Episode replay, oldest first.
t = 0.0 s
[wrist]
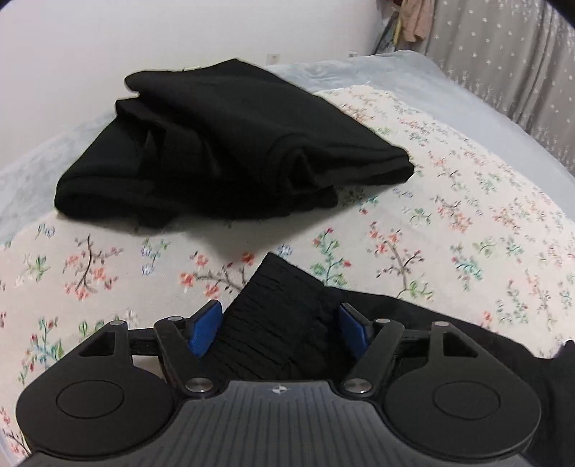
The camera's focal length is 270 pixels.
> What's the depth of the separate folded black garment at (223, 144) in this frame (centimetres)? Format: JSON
{"result_cm": 14}
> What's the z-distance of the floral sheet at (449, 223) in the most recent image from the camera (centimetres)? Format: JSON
{"result_cm": 25}
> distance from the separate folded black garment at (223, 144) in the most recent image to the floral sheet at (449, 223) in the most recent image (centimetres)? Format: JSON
{"result_cm": 24}
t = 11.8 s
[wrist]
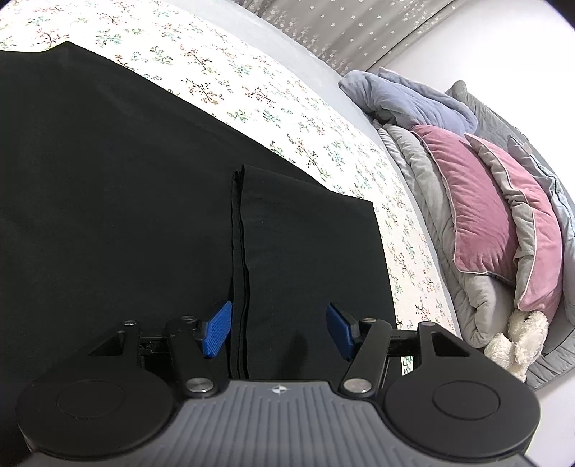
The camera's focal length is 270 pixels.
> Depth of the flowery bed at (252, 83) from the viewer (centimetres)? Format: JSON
{"result_cm": 34}
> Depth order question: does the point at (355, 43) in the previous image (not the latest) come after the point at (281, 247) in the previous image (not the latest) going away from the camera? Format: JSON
{"result": true}
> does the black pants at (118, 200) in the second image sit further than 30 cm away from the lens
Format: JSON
{"result": false}
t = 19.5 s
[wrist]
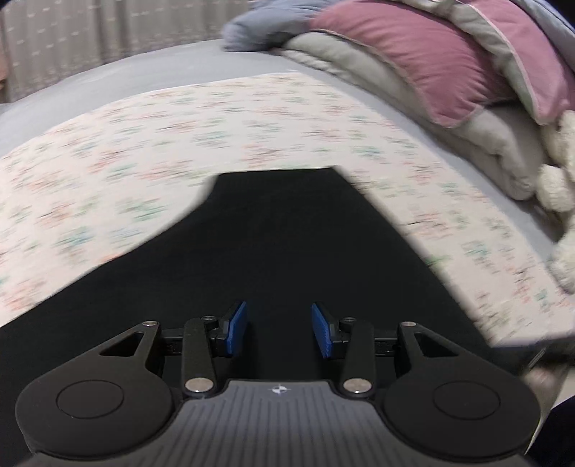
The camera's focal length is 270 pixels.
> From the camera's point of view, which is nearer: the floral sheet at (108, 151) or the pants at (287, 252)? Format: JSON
{"result": "pants"}
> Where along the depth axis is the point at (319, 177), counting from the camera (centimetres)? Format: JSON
{"result_cm": 26}
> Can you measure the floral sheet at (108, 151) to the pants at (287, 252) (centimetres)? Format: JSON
{"result_cm": 28}
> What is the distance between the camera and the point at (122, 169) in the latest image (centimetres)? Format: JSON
{"result_cm": 26}
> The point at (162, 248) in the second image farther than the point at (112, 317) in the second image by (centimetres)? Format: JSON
{"result_cm": 3}
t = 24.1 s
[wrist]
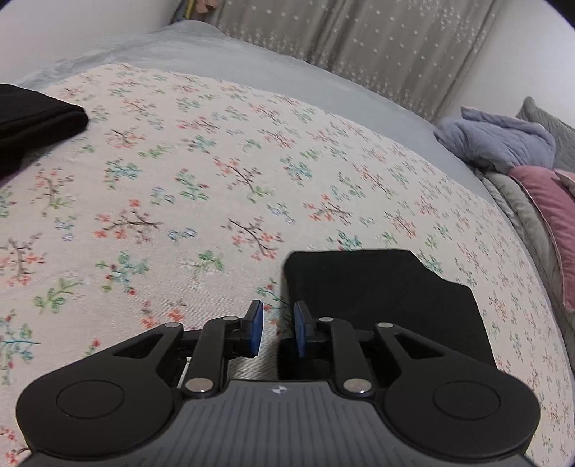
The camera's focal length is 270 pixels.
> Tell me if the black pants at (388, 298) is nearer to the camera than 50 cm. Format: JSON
{"result": true}
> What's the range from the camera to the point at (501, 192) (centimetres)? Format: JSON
{"result_cm": 68}
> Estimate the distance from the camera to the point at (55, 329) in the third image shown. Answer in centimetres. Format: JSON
{"result_cm": 14}
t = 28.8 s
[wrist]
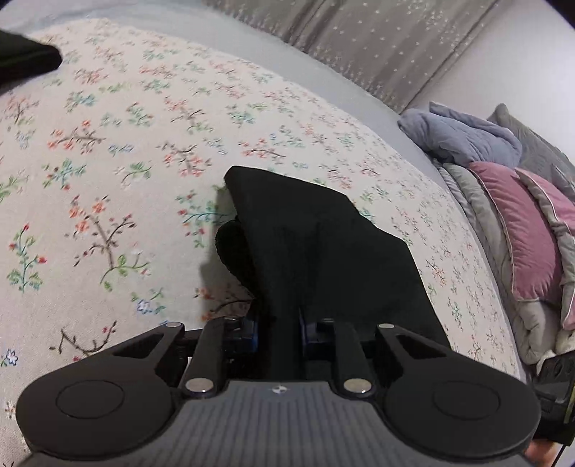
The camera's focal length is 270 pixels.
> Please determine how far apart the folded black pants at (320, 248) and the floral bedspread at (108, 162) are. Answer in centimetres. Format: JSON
{"result_cm": 19}
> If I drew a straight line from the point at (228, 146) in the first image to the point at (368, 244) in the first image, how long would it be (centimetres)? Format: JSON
{"result_cm": 14}
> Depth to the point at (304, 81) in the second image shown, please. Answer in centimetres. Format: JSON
{"result_cm": 55}
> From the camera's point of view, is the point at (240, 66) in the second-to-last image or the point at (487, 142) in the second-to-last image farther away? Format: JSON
{"result": "point at (487, 142) in the second-to-last image"}
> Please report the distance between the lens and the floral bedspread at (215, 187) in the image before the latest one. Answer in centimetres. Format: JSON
{"result_cm": 26}
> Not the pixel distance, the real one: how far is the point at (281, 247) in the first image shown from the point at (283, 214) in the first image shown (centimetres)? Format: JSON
{"result_cm": 3}
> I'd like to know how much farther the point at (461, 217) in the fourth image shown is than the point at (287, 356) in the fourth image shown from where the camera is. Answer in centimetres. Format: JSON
{"result_cm": 27}
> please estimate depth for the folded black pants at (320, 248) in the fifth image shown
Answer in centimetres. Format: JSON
{"result_cm": 21}
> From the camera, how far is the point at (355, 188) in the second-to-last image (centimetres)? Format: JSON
{"result_cm": 34}
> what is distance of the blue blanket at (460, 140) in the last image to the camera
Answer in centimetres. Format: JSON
{"result_cm": 81}
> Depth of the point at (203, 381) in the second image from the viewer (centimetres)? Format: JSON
{"result_cm": 6}
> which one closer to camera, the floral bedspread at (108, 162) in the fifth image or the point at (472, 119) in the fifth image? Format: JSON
{"result": "floral bedspread at (108, 162) in the fifth image"}
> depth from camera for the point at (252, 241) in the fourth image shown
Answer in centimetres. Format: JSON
{"result_cm": 23}
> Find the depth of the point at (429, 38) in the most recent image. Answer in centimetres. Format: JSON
{"result_cm": 147}
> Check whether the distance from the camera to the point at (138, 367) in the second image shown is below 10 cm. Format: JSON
{"result": true}
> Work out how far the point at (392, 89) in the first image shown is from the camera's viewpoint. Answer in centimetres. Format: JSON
{"result_cm": 53}
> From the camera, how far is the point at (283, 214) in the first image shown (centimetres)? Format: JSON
{"result_cm": 21}
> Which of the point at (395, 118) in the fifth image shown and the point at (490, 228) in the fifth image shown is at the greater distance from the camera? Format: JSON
{"result": "point at (395, 118) in the fifth image shown"}
